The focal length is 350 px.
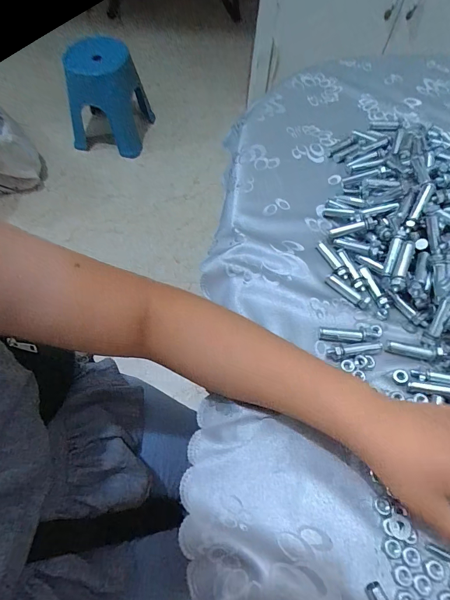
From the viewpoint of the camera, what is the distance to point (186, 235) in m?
1.318

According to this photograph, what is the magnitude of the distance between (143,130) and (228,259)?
137.8cm

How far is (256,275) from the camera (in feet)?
1.224

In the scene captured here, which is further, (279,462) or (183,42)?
(183,42)

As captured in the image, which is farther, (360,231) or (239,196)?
(239,196)

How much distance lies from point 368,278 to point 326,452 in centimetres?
18.6

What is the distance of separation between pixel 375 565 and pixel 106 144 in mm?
1644

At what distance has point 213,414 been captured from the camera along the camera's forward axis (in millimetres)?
324

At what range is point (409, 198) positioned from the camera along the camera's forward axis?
1.211ft

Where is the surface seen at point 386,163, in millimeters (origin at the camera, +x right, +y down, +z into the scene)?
(197, -167, 423)

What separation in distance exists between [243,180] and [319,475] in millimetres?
350

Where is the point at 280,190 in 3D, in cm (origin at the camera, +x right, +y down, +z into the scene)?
(7.2, -14.1, 44.6)

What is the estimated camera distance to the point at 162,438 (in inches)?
19.71

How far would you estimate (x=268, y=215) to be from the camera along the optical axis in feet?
1.386

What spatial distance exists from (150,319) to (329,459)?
0.645 feet

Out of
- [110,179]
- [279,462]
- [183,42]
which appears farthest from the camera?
[183,42]

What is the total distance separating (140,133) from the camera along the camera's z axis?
1.511 meters

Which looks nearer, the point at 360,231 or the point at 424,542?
the point at 424,542

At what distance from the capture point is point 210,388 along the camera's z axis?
30.8cm

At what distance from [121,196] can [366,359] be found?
1.291m

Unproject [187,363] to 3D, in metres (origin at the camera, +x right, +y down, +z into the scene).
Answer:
(-0.033, 0.056, 0.305)

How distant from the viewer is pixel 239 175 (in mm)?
462

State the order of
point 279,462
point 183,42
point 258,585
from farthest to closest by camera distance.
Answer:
point 183,42, point 279,462, point 258,585
